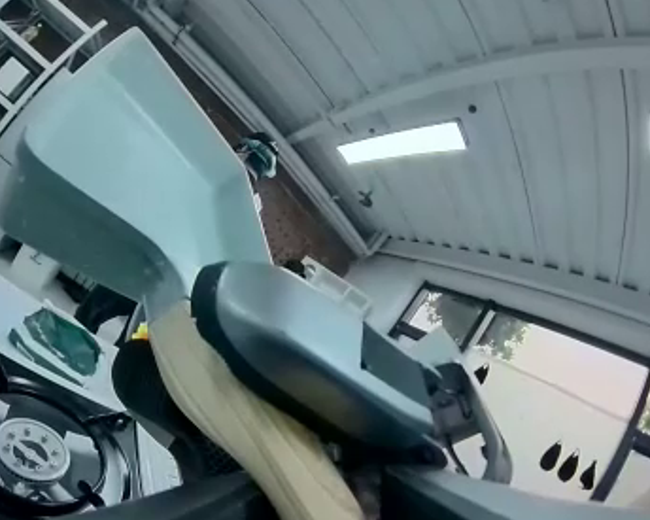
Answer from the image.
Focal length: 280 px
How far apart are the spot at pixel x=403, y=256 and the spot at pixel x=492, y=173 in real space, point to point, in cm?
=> 179.2 cm
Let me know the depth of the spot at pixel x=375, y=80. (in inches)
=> 87.4 in
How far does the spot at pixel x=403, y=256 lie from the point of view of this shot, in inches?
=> 148.5 in
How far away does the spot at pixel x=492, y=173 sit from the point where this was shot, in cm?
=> 213.9 cm
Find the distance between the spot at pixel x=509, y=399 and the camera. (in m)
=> 2.161 m
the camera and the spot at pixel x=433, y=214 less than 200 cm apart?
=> nope
